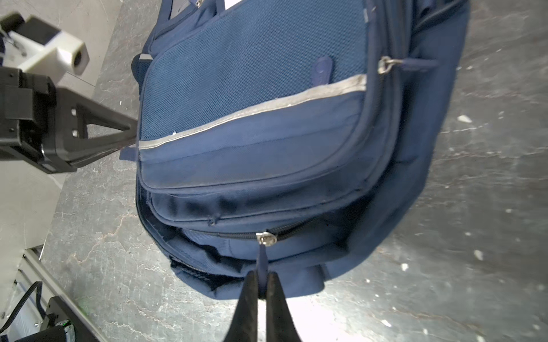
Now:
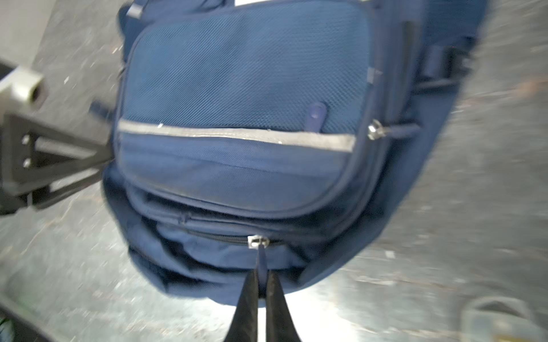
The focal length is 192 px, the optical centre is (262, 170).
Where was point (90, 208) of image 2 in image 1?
[137, 227]
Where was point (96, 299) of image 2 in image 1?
[142, 317]
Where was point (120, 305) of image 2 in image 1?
[162, 329]
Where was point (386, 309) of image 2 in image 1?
out of view
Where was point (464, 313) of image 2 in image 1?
out of view
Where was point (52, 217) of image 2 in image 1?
[107, 231]
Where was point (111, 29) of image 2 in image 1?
hidden
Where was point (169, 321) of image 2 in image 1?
out of view
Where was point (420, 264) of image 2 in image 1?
out of view
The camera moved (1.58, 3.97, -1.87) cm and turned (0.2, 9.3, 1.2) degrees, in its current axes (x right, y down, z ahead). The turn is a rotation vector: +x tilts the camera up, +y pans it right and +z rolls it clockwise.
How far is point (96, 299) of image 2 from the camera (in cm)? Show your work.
Match in image 1: (142, 317)
Lens distortion: small, but non-square pixels can throw off triangulation
Depth ~ 27.0 cm
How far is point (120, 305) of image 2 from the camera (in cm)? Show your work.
Match in image 1: (162, 329)
Lens distortion: small, but non-square pixels can throw off triangulation
Depth ~ 25.6 cm
